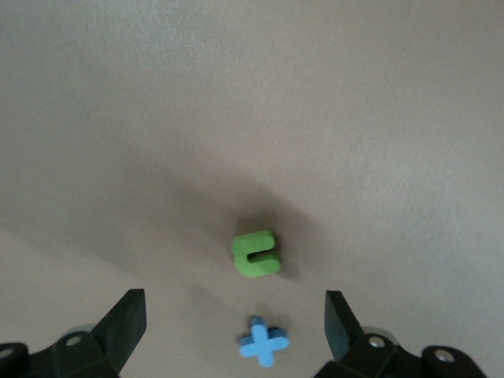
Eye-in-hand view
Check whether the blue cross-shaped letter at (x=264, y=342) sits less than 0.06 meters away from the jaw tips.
yes
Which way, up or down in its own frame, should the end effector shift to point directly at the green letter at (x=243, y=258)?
up
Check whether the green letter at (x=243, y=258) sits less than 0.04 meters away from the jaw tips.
yes
